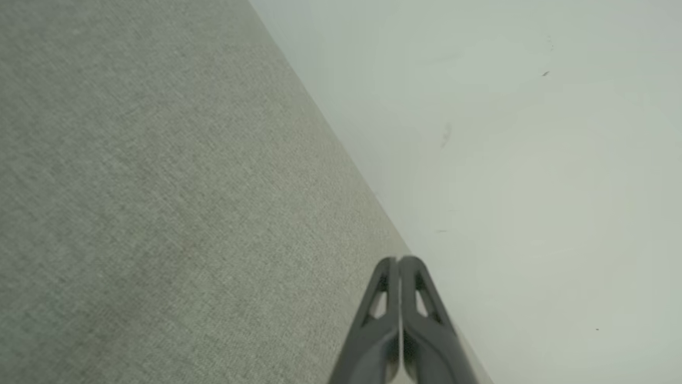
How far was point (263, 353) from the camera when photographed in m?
0.184

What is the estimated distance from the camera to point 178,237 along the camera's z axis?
17.6 centimetres

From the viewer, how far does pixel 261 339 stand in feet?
0.609

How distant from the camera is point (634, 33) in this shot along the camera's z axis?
1.470ft

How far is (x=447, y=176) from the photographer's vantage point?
601 millimetres

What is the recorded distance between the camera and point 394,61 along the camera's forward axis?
52.9 cm

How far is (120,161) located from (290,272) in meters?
0.102

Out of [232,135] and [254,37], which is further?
[254,37]

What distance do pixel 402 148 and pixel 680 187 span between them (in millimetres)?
449

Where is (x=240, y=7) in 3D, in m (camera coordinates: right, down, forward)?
(-0.082, -0.152, 0.330)

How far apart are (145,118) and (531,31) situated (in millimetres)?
475

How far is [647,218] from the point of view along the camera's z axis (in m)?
0.568

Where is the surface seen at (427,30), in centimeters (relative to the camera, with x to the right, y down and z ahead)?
(11.4, -21.3, 50.0)

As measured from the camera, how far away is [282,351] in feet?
0.633

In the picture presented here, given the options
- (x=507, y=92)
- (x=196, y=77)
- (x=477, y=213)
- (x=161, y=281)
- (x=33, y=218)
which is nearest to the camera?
(x=33, y=218)

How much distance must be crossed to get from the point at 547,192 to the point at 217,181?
0.545 meters

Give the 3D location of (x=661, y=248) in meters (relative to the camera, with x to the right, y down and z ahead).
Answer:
(0.562, 0.099, 0.590)

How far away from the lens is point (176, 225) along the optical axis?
0.581 ft

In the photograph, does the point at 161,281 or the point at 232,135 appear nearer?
the point at 161,281

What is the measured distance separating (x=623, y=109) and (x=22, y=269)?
0.637 m

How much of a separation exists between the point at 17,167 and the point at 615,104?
62.2 centimetres

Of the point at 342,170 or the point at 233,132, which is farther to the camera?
the point at 342,170

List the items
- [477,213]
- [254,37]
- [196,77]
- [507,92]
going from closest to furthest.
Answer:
[196,77], [254,37], [507,92], [477,213]
